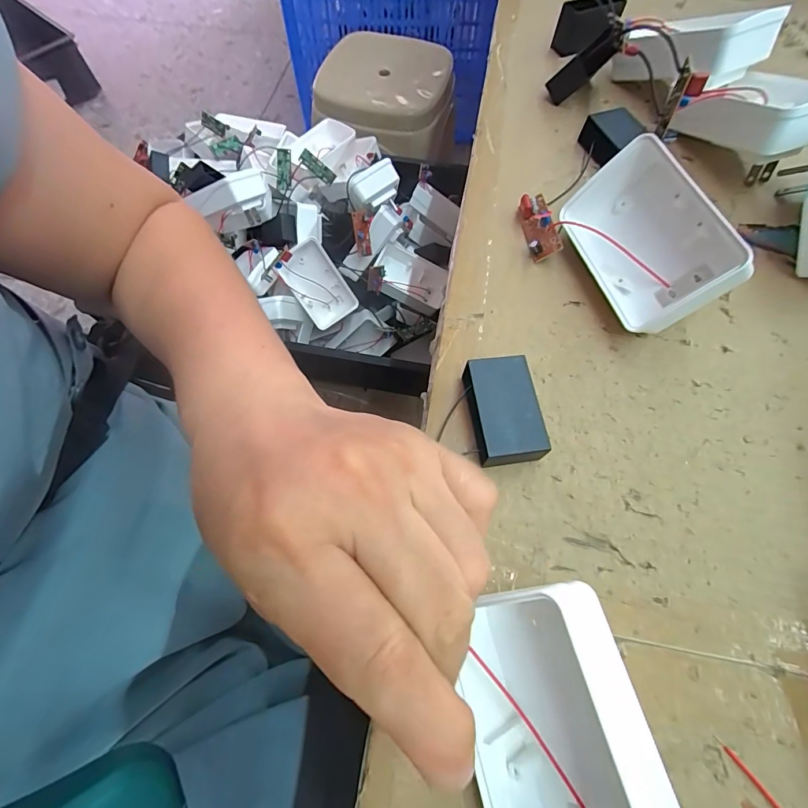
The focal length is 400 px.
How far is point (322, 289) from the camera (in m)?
0.458
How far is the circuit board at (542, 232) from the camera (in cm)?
23.8
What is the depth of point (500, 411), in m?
0.178
